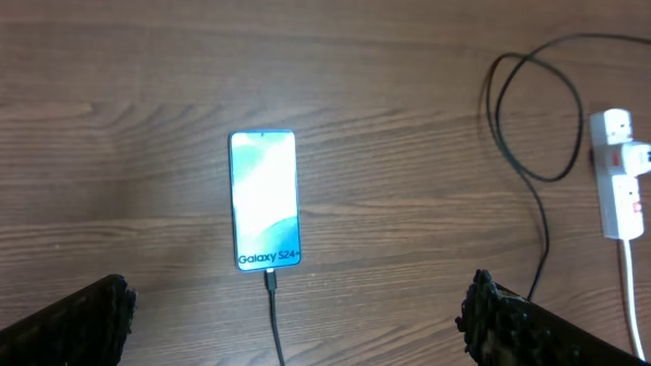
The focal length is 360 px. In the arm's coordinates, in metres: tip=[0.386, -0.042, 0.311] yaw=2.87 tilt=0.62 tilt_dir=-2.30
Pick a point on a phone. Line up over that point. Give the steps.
Phone: pixel (262, 148)
Where the gripper would land: (216, 224)
Error right in the picture ~ 0.048 m
Error up in the picture ~ 0.087 m
Picture right, in the arm's axes = (cos(yaw), sin(yaw)) = (cos(2.87), sin(2.87)) = (-0.963, 0.268)
Picture up, in the arm's axes = (-sin(yaw), cos(yaw)) = (-0.268, -0.963)
Move = error right * picture right + error up * picture up = 0.048 * (-0.963, 0.268) + 0.087 * (-0.268, -0.963) = (-0.070, -0.071) m
Goal = tip + move = (0.386, -0.042) + (-0.070, -0.071) = (0.316, -0.113) m
Distance to move = sqrt((-0.070)**2 + (-0.071)**2) = 0.100 m
Lined up before the move (within 0.02 m)? 0.100 >= 0.02, so no
